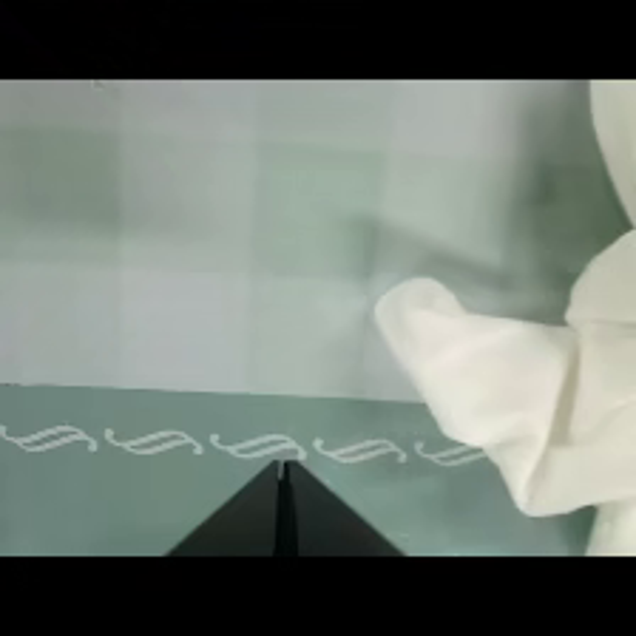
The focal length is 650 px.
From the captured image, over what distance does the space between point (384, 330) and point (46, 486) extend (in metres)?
0.137

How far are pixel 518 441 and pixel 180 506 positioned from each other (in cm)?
12.8

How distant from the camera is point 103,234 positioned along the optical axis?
8.49 inches

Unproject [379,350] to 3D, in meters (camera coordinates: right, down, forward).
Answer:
(0.037, -0.001, 0.235)

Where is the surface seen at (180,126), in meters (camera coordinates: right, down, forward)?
(-0.031, -0.072, 0.208)

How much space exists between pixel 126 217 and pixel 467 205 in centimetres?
11.5

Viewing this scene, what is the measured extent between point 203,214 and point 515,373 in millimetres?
122

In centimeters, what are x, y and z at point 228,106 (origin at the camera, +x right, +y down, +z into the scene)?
(-1.5, -7.9, 20.7)

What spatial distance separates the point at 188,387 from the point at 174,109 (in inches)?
3.70

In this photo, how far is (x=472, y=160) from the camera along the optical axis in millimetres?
217

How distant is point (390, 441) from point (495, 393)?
4.2cm

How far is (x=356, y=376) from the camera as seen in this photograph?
23.8 centimetres

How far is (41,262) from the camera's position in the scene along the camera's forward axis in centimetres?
21.7

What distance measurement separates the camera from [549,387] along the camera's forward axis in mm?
232

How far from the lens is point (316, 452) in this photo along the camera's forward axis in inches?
9.67

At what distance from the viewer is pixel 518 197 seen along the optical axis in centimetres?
22.2

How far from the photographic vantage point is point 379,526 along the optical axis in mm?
257

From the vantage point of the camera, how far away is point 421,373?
22.9 cm
